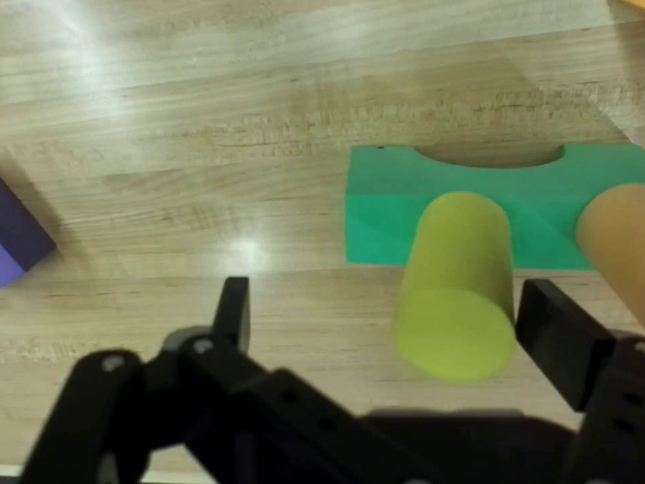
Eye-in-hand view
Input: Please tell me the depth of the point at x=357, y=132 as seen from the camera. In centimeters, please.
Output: 28.5 centimeters
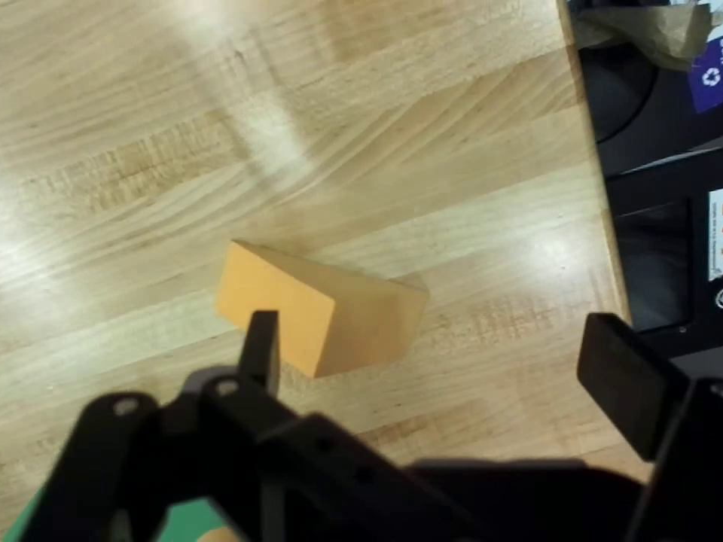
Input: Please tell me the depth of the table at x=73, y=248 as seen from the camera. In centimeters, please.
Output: 26.4 centimeters
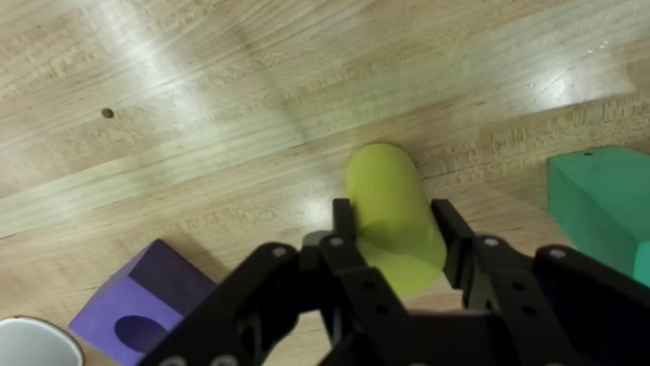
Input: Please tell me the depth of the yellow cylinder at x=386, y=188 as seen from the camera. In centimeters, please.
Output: 15.8 centimeters
